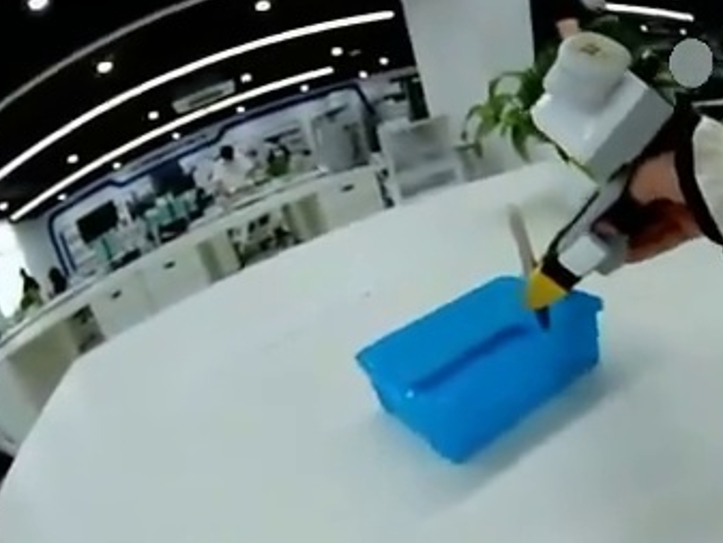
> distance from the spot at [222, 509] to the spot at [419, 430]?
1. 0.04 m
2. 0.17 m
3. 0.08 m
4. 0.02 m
2
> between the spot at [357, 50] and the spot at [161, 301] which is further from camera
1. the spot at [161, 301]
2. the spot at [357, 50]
2
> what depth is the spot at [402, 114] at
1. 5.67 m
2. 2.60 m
1
